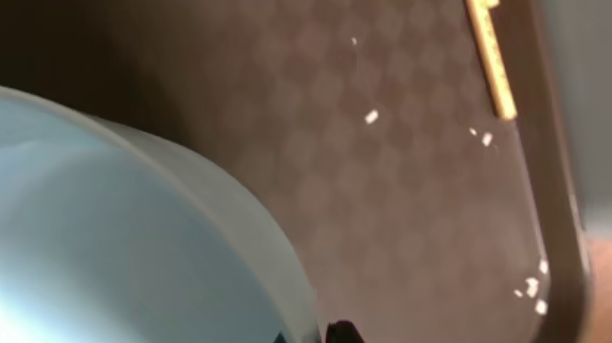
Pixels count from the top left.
the surface at (301, 104) depth (from camera) (cm) ... 17.1
farther object (the surface at (534, 248) | the surface at (369, 88)) ... surface at (534, 248)
distance camera to the surface at (132, 3) (cm) ... 14.6
estimated depth of the surface at (314, 117) (cm) ... 17.3
depth order the surface at (239, 164) vs the surface at (410, 12) - farther ... surface at (410, 12)
